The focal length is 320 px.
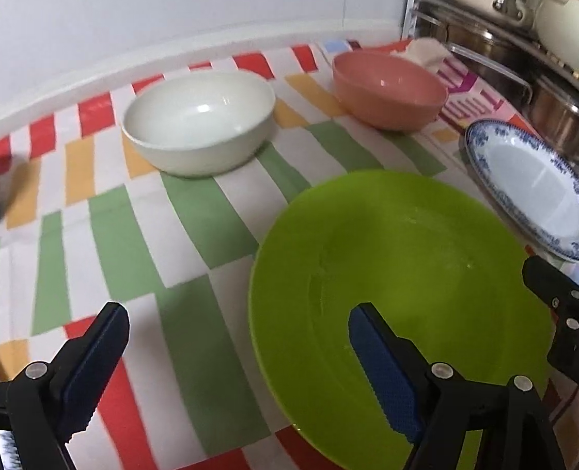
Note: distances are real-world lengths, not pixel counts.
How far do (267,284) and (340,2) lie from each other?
0.445 m

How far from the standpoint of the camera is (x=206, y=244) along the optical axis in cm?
20.6

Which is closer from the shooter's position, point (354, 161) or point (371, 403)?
point (371, 403)

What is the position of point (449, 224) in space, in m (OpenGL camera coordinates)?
(0.122, 0.006, -0.218)

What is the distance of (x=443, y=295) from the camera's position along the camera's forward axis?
0.191 meters

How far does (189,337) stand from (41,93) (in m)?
0.348

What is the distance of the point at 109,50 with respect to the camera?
0.943ft

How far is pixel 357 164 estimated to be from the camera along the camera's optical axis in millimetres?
266

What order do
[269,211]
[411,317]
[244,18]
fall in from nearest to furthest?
[411,317], [269,211], [244,18]

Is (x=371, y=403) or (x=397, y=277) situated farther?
(x=397, y=277)

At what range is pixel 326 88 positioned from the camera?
352 millimetres

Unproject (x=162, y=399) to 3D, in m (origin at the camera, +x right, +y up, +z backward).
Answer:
(-0.064, -0.089, -0.143)

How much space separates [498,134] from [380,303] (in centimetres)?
29.2

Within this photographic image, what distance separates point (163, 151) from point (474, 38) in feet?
1.527

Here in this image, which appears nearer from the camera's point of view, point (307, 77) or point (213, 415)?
point (213, 415)

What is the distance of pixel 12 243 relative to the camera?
188 millimetres

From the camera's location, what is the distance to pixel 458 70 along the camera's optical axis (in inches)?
15.56

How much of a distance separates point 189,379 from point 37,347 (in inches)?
4.11

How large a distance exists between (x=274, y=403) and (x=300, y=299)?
58 mm

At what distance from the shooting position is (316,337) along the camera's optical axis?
0.160 m

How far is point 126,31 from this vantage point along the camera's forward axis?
0.281 metres

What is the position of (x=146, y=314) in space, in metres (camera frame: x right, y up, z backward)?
(-0.084, -0.049, -0.172)

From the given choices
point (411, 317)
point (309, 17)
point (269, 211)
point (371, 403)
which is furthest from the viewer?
point (309, 17)
